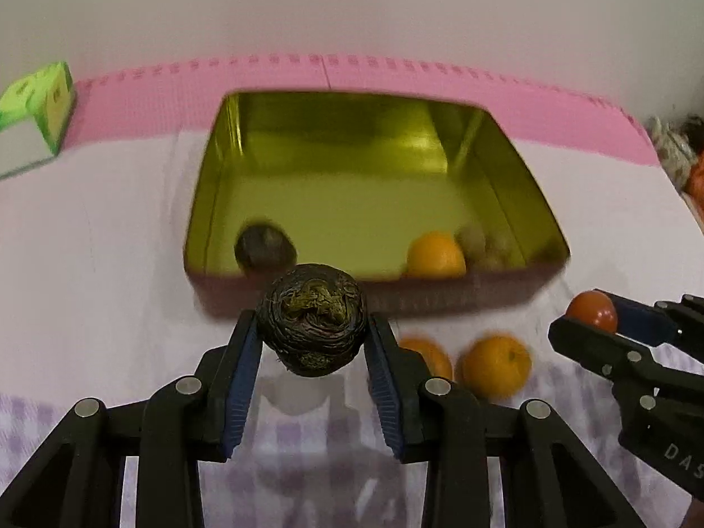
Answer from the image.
If this photo were flipped top to bottom, which half would the part of the green tissue box at pixel x=21, y=132 appear in, left or right?
left
Is the dark wrinkled fruit at pixel x=310, y=315's pixel column index in the image higher than the orange at pixel x=495, y=368's?
no
Starting from the middle of the photo, should the arm slide left or right to avoid the green tissue box at pixel x=21, y=132?
right
